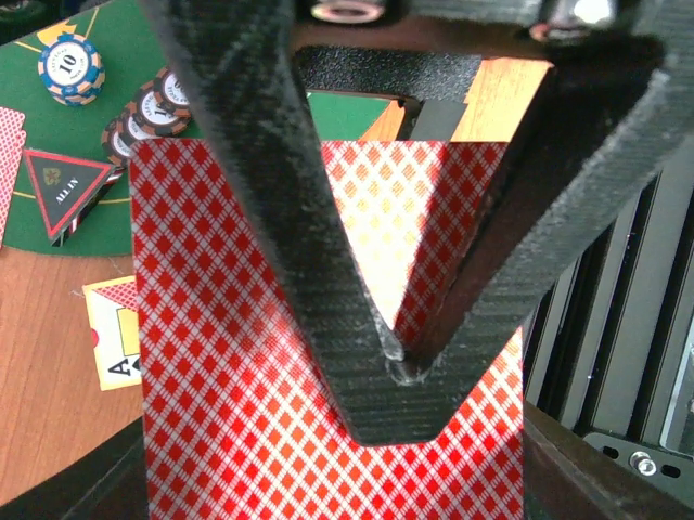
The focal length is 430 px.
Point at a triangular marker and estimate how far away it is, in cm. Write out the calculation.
Pixel: (65, 184)
Endpoints: (55, 240), (70, 157)
Apparent size = sqrt((70 - 55)**2 + (240 - 157)**2) = 84 px
Real size ~ 5.4 cm
Distance = focal length * real size / apparent size = 430 * 5.4 / 84 = 27.6 cm
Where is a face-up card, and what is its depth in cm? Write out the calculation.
Pixel: (114, 347)
Endpoints: (108, 280), (126, 387)
Apparent size = sqrt((126 - 108)**2 + (387 - 280)**2) = 109 px
Real size ~ 6.5 cm
Distance = focal length * real size / apparent size = 430 * 6.5 / 109 = 25.6 cm
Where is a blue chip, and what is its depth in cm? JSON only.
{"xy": [71, 67], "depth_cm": 26.7}
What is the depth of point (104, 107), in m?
0.278
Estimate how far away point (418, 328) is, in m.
0.071
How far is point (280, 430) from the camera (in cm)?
7.0
